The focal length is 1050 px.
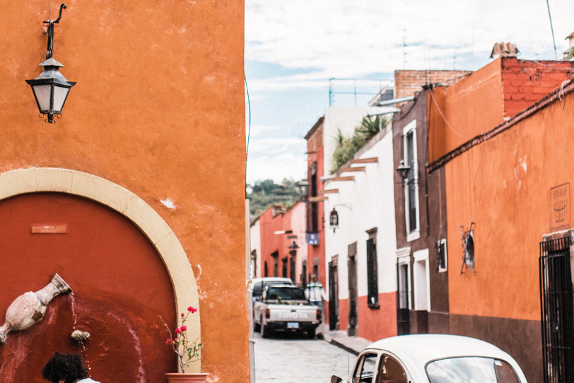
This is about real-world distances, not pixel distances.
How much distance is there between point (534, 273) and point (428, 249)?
23.1ft

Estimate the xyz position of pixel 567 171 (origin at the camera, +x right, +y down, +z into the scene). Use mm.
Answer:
(3924, -280, 14526)

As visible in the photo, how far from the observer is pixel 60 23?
7997mm

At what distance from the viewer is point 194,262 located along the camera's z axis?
801 cm

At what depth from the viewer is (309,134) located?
43.1 m

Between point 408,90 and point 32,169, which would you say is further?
point 408,90

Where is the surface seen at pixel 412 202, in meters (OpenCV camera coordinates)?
(2.91, 0.25, 24.22)

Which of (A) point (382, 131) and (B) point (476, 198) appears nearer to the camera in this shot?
(B) point (476, 198)

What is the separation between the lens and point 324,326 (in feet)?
117

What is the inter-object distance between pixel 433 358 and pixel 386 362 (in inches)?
25.3

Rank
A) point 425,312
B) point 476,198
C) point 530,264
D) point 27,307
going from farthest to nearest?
point 425,312 > point 476,198 > point 530,264 > point 27,307

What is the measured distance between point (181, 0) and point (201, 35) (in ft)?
1.03

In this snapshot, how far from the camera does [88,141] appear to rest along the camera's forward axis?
7965 millimetres

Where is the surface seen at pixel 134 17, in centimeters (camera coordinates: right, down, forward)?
(-116, -133, 809)

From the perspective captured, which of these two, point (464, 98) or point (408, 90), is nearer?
point (464, 98)

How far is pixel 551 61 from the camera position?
66.3ft

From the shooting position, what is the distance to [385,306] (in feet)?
87.9

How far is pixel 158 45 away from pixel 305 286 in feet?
107

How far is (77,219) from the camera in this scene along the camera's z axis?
26.0 ft

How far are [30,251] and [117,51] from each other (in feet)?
5.37

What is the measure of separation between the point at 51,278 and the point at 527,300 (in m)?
10.0

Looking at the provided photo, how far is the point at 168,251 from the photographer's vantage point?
794cm

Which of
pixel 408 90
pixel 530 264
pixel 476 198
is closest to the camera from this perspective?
pixel 530 264
